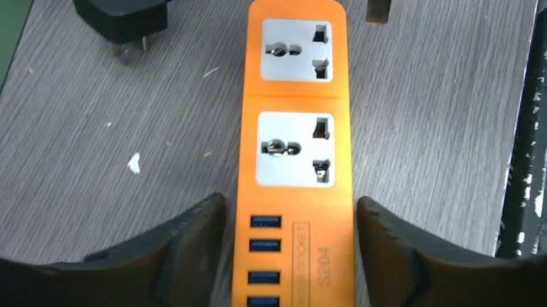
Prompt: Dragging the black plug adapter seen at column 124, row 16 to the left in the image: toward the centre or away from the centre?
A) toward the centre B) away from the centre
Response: B

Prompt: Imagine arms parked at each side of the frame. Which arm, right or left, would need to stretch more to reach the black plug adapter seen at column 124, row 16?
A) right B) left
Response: A

